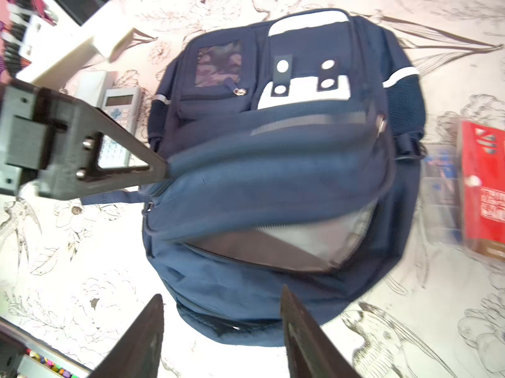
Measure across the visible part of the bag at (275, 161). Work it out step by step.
Physical size ≈ 41.3 cm
Opposite edges: (181, 53), (378, 280)
Size in the image = √((378 − 181)² + (280 − 53)²) = 301 px
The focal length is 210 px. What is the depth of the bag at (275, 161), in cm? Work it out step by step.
Distance = focal length × physical size / size in the image = 210 × 41.3 / 301 = 28.8 cm
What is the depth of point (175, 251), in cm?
20.0
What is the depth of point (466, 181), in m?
0.26
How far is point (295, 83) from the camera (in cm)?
29.9
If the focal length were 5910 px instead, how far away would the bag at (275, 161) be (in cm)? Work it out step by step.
Distance = focal length × physical size / size in the image = 5910 × 41.3 / 301 = 810.9 cm
